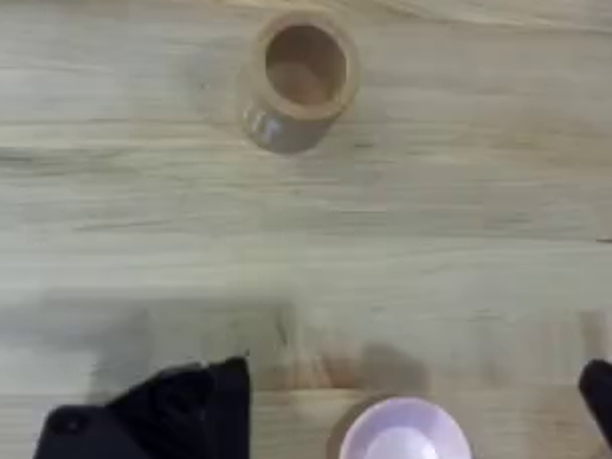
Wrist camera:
Does the brown container stretch wider than 4 cm? Return a boolean. true
distance camera the brown container approximately 42.1 cm
How far does the camera sit from the pink plate? approximately 42.8 cm
